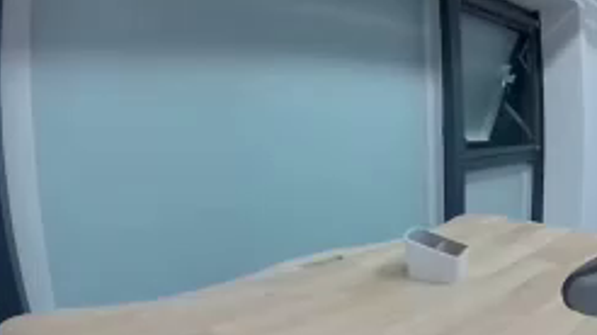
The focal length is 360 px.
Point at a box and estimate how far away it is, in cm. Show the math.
Pixel: (438, 253)
Edge pixels: (404, 256), (464, 256)
Size in the image = 464 − 404 = 60 px
True size ≈ 12.9 cm
Distance from the camera = focal length × true size / size in the image = 360 × 12.9 / 60 = 77.4 cm
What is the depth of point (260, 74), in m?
1.24
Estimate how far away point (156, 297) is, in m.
1.07
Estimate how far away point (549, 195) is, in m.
2.35
